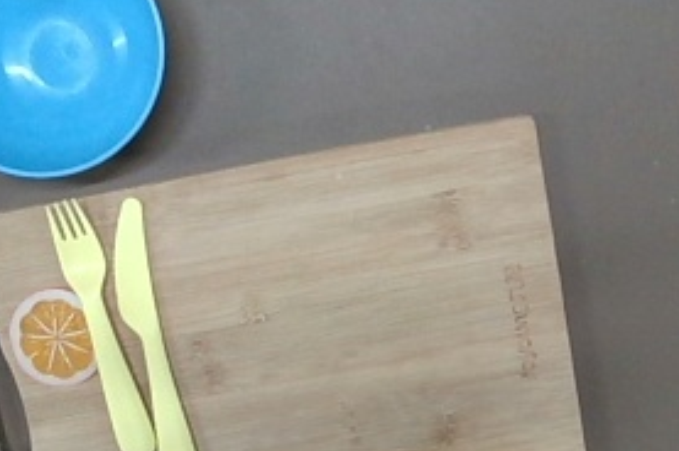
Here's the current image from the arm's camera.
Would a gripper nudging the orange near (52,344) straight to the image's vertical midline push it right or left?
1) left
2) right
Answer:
2) right
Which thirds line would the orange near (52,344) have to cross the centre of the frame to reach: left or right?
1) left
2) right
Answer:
2) right
